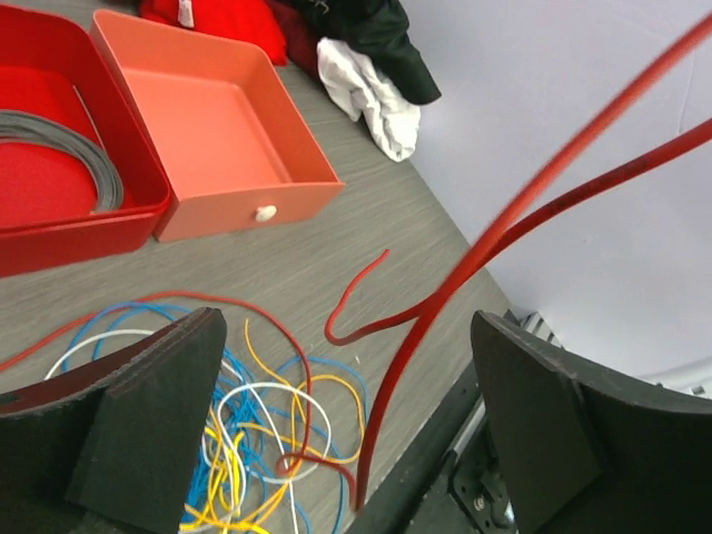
Input: Splitting the image down the middle, would the left piece hold more or less of the red square plastic bin located at column 56, row 77 than the right piece?
Output: More
Input: With the camera held level facing north, which way from centre lies the red square plastic bin located at column 56, row 77, east or west?
Output: West
